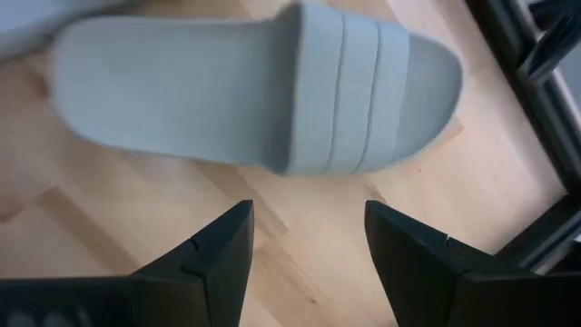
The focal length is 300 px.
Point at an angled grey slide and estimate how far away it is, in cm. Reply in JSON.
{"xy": [271, 100], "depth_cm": 18.8}
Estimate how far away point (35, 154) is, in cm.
19.8
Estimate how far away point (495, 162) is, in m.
0.255
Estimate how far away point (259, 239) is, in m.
0.232
